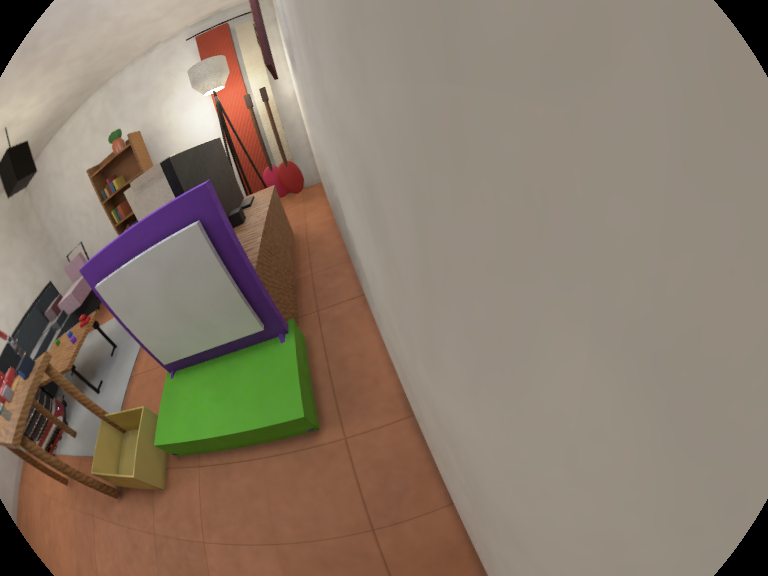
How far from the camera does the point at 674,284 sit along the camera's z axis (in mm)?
29

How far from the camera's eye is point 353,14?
115 mm

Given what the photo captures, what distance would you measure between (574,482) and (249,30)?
4.034 meters

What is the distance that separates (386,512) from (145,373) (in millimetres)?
1954

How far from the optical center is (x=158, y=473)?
75.3cm

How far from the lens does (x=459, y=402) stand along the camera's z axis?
0.229 meters

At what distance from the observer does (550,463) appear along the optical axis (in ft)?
0.293

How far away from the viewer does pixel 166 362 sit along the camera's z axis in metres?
1.032

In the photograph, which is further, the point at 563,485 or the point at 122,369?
the point at 122,369

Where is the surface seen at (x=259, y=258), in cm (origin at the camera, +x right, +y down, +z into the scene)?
(-58.3, -13.8, 113.8)

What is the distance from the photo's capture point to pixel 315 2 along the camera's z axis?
179 mm

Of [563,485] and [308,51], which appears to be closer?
[563,485]

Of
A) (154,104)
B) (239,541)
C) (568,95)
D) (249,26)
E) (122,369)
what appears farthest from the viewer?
(154,104)

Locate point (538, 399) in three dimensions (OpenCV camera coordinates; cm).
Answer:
(6.7, 4.8, 9.4)

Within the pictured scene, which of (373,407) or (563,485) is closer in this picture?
(563,485)

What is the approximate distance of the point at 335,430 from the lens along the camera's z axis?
0.980m

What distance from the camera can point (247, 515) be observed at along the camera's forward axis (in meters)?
0.695

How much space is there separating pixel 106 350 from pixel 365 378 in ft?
9.579

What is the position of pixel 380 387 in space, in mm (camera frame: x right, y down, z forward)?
(-15, 437, 1105)

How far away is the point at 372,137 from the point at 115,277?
1.221 m

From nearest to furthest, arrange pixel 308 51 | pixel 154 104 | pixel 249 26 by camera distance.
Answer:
pixel 308 51
pixel 249 26
pixel 154 104

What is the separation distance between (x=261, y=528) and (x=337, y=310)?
1.212m

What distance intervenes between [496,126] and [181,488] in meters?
1.624
